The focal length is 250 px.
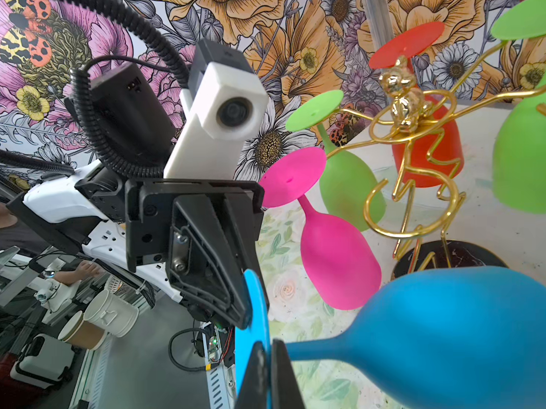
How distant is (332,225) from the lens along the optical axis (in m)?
0.263

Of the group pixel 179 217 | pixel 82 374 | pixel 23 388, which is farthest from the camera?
pixel 23 388

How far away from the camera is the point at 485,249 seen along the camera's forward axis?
0.390 meters

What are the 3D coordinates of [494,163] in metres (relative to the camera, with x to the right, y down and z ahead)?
(0.237, -0.041, 0.271)

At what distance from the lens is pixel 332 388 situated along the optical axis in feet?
1.216

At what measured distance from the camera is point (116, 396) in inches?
23.25

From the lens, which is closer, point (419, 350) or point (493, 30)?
point (419, 350)

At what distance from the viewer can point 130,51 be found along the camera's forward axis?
1.866ft

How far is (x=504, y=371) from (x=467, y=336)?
0.020m

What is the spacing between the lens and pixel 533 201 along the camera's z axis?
0.251 m

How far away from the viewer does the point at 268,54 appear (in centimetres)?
67.2

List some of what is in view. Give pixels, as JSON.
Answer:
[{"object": "wine glass rack", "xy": [398, 108]}]

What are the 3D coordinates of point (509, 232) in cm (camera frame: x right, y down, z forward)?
(36.6, 4.1, 38.9)

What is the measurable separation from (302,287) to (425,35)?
16.80 inches

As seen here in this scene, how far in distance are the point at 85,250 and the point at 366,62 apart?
85.3 cm

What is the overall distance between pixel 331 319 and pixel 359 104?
0.656 m

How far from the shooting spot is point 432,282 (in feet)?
0.431
